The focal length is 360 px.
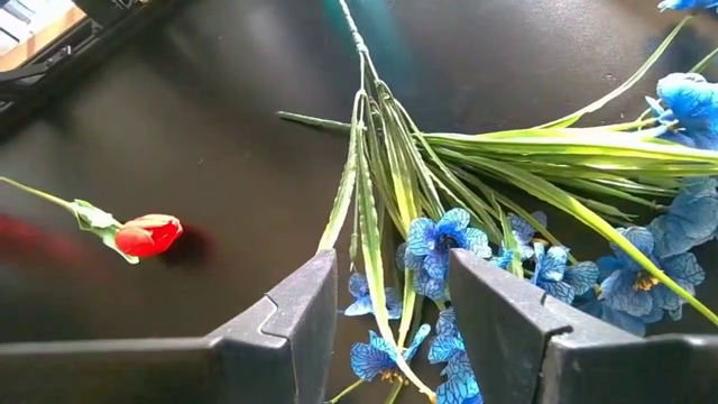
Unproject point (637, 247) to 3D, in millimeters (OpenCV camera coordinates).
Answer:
(111, 19, 147)

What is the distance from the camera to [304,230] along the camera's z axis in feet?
0.772

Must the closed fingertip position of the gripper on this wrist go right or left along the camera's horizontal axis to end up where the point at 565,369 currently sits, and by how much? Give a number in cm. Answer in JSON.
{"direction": "right", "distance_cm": 2.0}

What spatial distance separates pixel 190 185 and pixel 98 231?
0.266 feet

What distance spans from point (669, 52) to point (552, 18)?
69 millimetres

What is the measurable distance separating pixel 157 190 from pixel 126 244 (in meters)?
0.069

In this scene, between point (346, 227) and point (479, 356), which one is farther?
point (346, 227)

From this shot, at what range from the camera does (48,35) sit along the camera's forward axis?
48.3cm

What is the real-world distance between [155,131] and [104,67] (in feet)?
0.523

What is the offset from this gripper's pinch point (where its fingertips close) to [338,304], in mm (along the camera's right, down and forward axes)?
(-26, 40, 99)

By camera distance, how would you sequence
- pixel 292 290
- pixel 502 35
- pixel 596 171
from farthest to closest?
pixel 502 35
pixel 596 171
pixel 292 290

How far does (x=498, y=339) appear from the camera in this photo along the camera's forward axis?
0.248 ft

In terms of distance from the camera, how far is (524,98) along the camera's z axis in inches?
8.66

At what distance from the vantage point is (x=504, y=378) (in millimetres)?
74

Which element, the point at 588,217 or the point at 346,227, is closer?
the point at 588,217

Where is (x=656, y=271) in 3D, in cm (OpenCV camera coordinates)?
(11.6, 2.8, 14.5)

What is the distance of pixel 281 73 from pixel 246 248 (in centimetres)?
15.1

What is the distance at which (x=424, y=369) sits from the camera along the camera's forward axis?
0.587ft

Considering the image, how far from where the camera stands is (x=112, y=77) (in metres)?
0.396

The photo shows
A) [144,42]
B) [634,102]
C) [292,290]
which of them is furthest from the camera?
[144,42]

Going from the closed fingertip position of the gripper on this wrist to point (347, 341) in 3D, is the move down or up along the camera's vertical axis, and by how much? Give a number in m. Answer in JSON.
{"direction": "down", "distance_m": 0.058}

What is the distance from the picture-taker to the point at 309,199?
244mm

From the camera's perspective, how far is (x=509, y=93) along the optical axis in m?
0.224

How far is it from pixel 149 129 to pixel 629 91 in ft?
1.223

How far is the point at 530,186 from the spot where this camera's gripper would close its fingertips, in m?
0.109

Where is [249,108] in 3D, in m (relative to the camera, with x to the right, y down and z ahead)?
(-0.096, -0.077, 0.300)

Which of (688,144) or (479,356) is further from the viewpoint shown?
(688,144)
